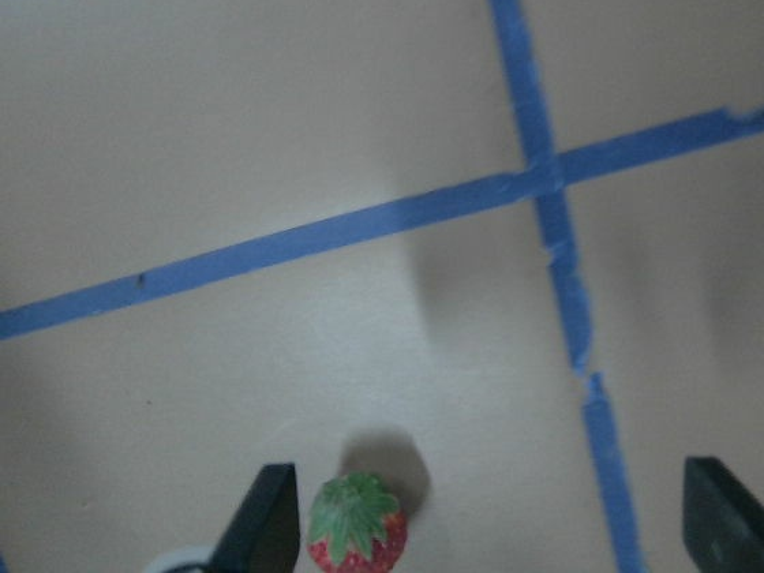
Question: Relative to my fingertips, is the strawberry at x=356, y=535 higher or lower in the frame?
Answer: lower

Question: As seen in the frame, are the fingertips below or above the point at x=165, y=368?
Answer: below

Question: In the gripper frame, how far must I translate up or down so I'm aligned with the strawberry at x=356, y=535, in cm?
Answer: 3.5 cm down

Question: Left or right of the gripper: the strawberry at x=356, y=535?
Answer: left

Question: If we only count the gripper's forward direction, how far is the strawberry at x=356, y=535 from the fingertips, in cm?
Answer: 3.2 cm

